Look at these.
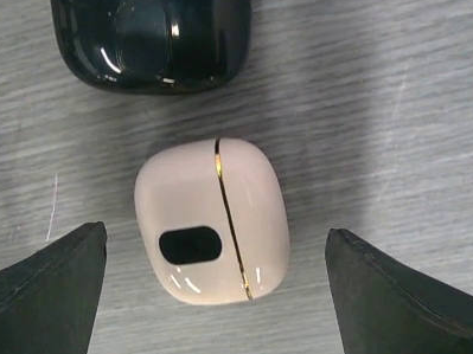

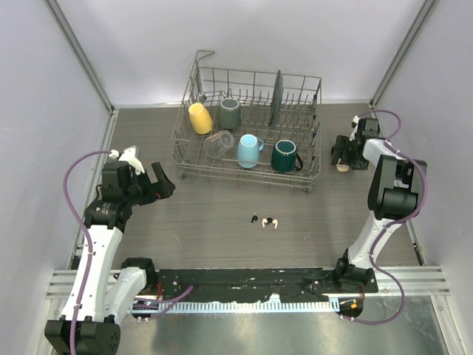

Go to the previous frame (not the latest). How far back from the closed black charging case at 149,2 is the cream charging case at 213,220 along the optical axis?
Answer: around 0.023 m
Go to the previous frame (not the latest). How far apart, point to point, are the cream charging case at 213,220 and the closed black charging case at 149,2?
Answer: around 0.062 m
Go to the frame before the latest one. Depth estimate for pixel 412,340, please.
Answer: around 0.083 m
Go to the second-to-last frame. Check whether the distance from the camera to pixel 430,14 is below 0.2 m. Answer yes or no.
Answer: yes
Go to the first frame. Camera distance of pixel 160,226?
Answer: around 0.137 m
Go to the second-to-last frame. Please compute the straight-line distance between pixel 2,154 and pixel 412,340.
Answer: around 0.137 m
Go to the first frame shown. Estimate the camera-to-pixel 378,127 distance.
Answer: around 0.145 m
